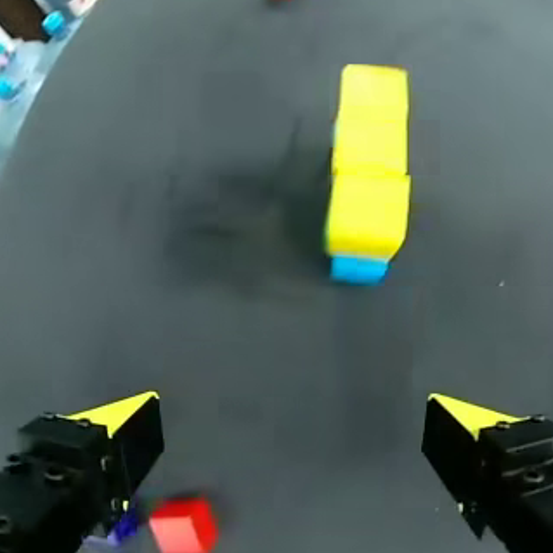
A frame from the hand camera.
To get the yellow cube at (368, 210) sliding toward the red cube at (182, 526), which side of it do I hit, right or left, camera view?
Right
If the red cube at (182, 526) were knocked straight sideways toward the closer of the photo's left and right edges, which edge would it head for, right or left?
Left
